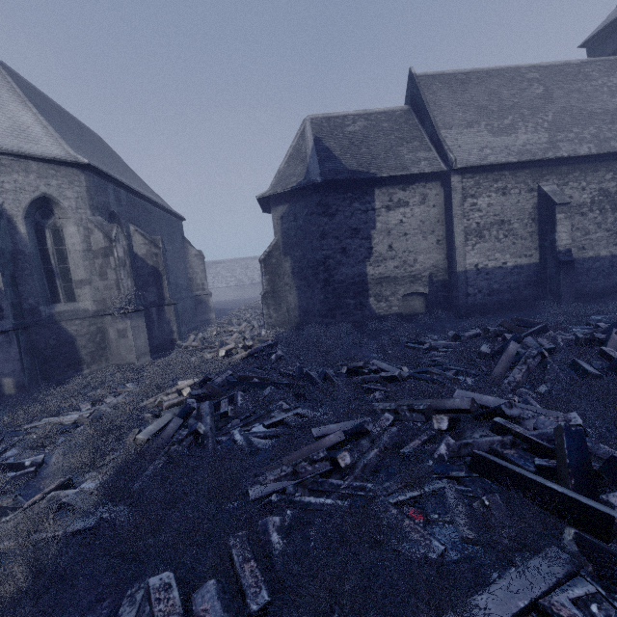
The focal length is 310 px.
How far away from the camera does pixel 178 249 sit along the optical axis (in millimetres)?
19688

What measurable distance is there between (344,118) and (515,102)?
8825 mm

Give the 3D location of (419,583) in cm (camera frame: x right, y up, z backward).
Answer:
(92, -227, -254)

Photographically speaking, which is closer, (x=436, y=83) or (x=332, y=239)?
(x=332, y=239)

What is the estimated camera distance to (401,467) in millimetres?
3990

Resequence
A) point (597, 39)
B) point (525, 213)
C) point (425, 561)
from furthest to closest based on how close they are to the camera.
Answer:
point (597, 39)
point (525, 213)
point (425, 561)

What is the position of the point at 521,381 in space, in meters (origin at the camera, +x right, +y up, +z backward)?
(4.26, -1.46, -6.18)

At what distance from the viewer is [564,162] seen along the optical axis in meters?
14.4

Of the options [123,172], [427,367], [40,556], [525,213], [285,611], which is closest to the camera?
[285,611]

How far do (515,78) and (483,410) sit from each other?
20.4 meters

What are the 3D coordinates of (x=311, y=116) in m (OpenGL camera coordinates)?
(0.19, 10.87, -17.44)

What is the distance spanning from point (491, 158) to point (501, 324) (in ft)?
28.8

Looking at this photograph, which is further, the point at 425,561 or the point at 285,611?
the point at 425,561

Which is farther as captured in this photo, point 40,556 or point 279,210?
point 279,210

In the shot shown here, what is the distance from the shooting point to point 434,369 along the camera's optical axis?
753cm

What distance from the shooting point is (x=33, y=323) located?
9.80 meters

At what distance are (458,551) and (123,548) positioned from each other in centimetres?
324

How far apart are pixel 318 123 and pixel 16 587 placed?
1924 cm

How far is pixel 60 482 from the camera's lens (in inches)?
181

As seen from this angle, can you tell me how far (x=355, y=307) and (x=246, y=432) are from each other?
1032 centimetres

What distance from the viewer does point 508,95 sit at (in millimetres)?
16297

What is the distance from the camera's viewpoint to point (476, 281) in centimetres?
1473

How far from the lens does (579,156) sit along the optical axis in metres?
14.1
